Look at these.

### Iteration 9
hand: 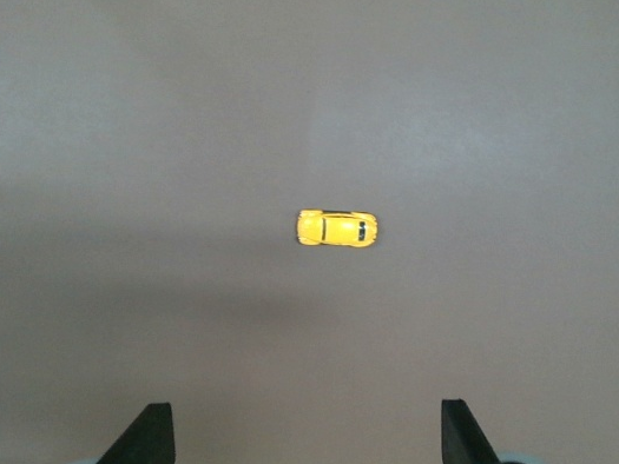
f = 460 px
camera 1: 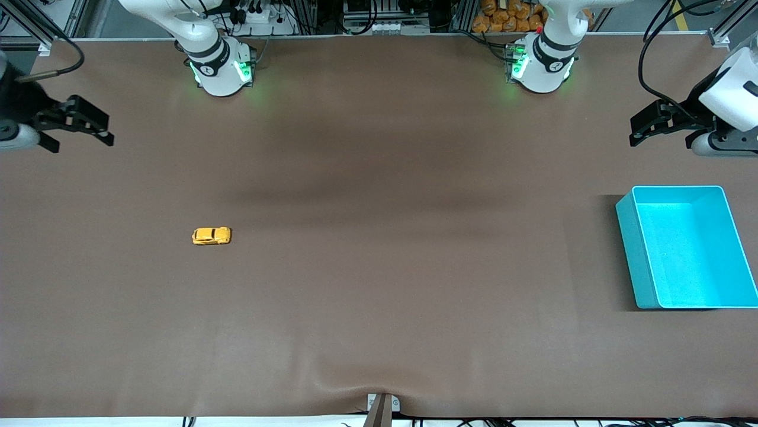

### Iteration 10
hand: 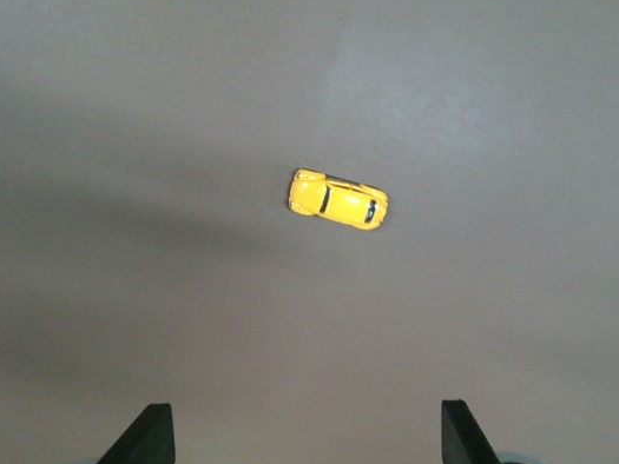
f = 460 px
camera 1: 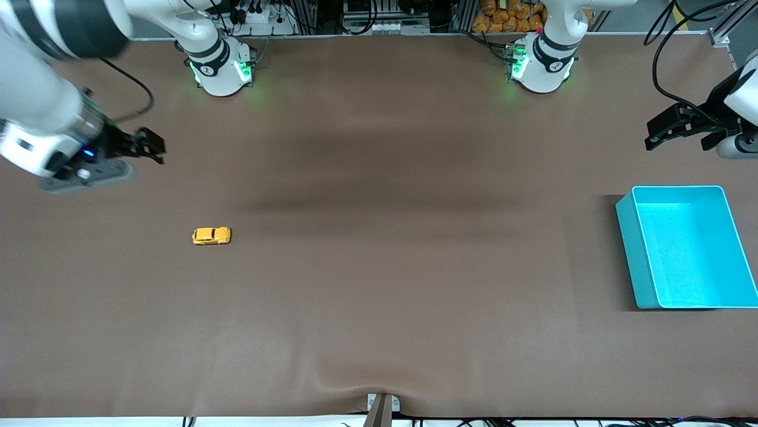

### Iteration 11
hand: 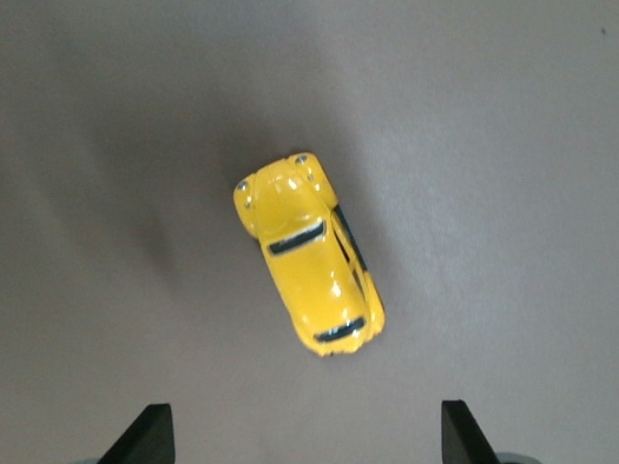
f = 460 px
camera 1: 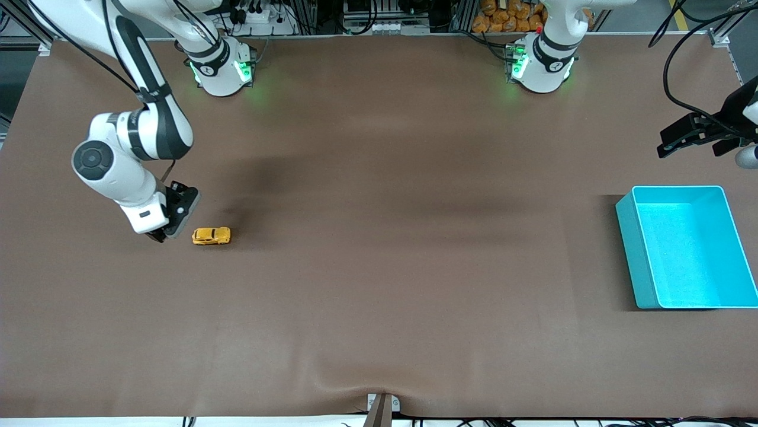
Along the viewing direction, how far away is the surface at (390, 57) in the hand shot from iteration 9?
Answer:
Roughly 59.1 cm.
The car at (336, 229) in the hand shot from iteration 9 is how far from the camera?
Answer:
Estimated at 58.6 cm.
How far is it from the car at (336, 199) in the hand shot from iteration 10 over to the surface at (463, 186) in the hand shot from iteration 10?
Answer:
About 14.8 cm, straight-line.
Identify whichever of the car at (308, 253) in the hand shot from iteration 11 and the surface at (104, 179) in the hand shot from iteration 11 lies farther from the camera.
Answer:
It's the surface at (104, 179) in the hand shot from iteration 11.
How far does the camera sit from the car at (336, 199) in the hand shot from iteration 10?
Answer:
About 46.5 cm.
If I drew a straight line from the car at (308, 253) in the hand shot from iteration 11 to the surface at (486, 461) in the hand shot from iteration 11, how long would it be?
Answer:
Straight line: 10.9 cm.
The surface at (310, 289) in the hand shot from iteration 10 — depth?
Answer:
The depth is 52.5 cm.
